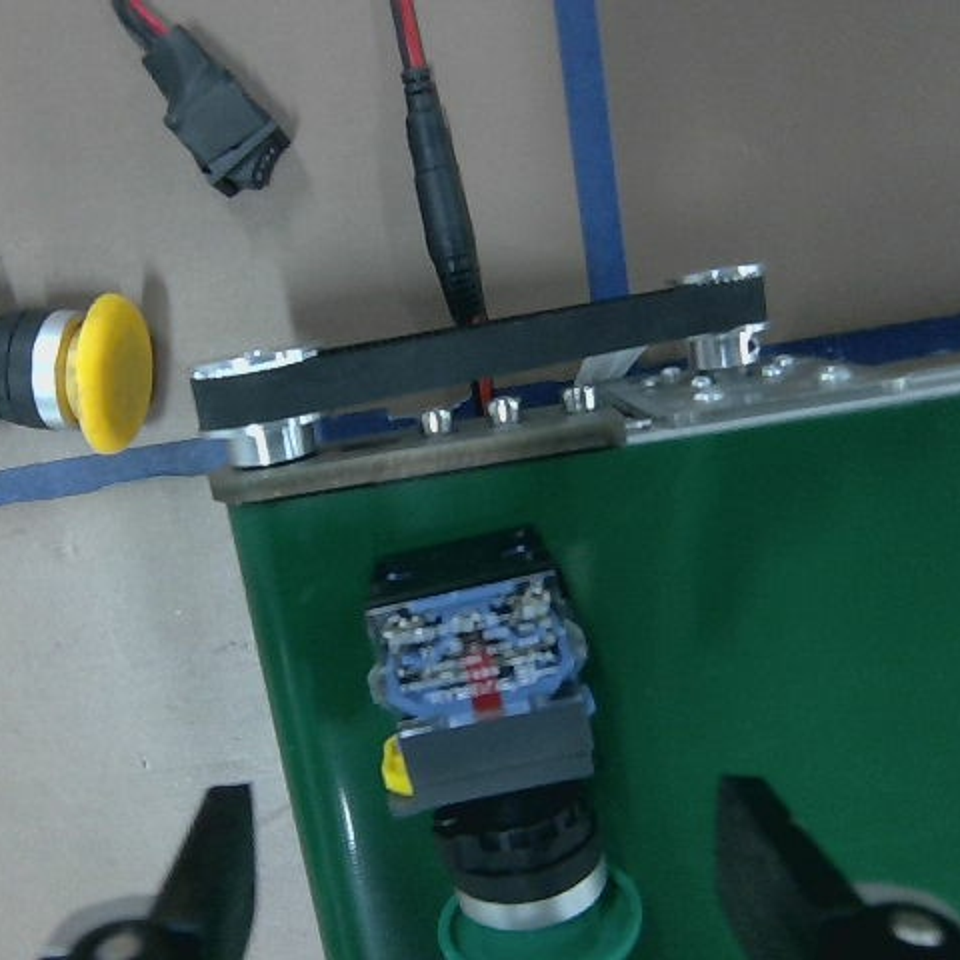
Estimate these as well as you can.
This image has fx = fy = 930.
**Would you say the green-capped button is less than 3 centimetres from the gripper's fingertips?**
Yes

